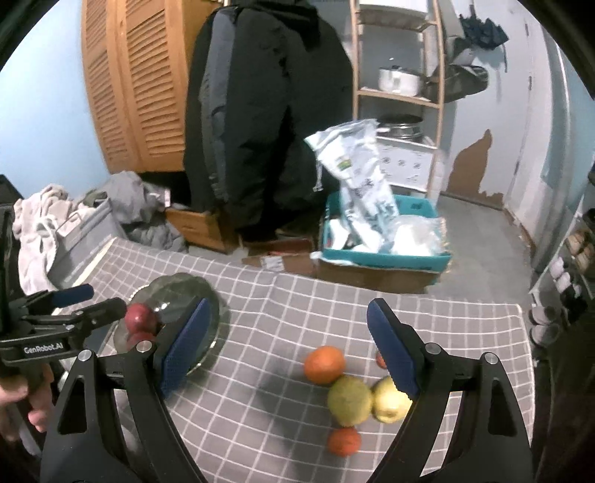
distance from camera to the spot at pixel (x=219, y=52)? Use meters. 0.455 meters
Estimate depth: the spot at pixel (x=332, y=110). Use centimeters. 58.5 centimeters
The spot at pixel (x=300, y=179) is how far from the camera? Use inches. 25.5 inches
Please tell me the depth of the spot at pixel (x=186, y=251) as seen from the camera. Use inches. 41.8 inches
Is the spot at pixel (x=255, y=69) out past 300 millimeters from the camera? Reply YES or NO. YES
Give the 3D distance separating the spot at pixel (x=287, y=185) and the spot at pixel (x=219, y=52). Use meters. 0.468 meters
